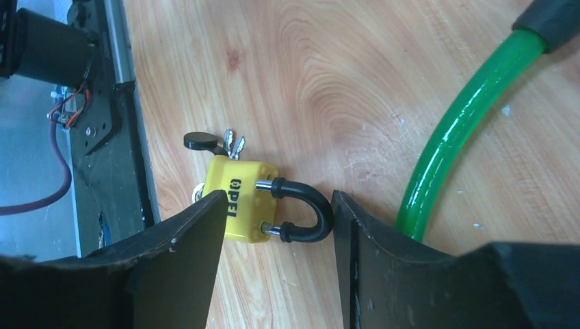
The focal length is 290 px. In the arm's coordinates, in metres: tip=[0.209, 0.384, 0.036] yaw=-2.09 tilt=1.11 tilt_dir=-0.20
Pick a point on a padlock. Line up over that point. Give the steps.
Padlock: pixel (248, 178)
Going straight down, the gripper lands at: (275, 198)
Error right in the picture ≈ -0.015 m
Error up in the picture ≈ 0.011 m
Picture right, in the arm's axes = (cos(yaw), sin(yaw)) = (cos(-2.09), sin(-2.09)) = (-0.496, -0.868)
Picture up, in the arm's axes = (-sin(yaw), cos(yaw)) = (0.868, -0.496)
Move = error right × picture right + error up × picture up = -0.015 × (-0.496, -0.868) + 0.011 × (0.868, -0.496) = (0.017, 0.008) m
Target = tip + move = (0.209, 0.384) + (0.017, 0.008) = (0.226, 0.392) m
Length of the move = √(0.017² + 0.008²) = 0.019 m
Lined up before moving (within 0.02 m)? 0.019 < 0.02, so yes
